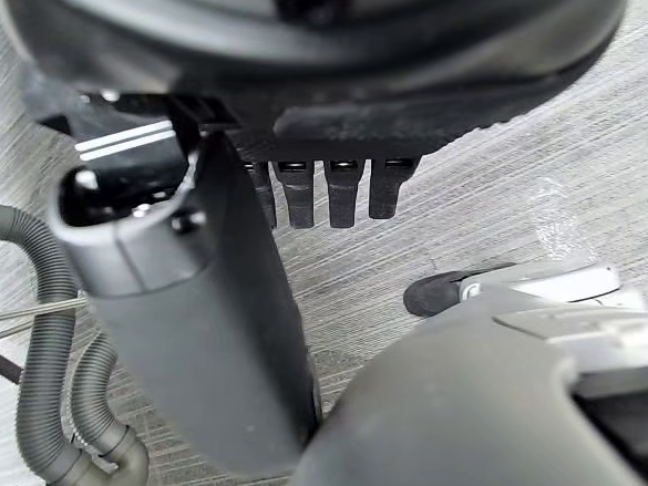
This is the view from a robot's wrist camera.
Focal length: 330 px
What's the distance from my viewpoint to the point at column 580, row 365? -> 0.086 meters
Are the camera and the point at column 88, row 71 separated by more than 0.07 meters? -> no
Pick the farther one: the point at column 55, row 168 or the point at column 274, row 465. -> the point at column 55, row 168
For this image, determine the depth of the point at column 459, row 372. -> 0.087 meters
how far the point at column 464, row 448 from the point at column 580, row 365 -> 0.048 meters
